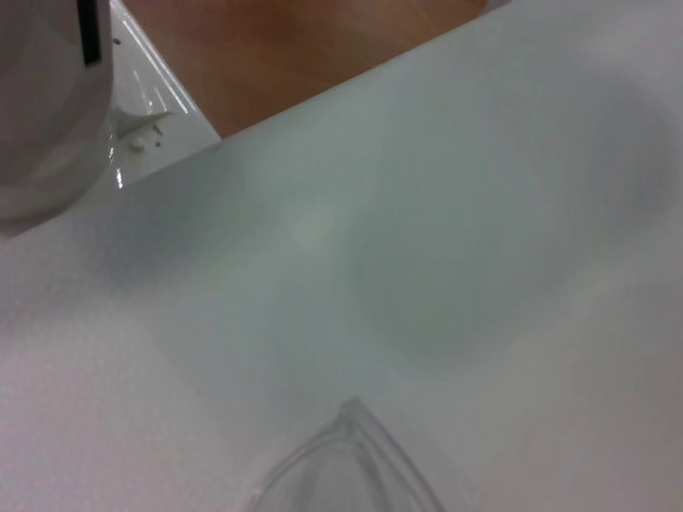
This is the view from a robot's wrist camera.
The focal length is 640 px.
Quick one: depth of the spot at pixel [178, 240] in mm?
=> 226 millimetres.
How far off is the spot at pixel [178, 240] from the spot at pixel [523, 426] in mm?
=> 145 millimetres.
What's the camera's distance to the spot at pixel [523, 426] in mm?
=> 247 millimetres.
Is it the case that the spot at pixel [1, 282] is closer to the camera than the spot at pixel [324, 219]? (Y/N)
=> Y.
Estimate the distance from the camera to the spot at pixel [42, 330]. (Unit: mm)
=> 205 millimetres.
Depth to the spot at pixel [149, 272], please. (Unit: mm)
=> 220 millimetres.
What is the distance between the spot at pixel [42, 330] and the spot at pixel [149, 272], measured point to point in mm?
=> 37 millimetres.
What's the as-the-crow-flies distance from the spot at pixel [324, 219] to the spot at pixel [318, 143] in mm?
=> 31 millimetres.
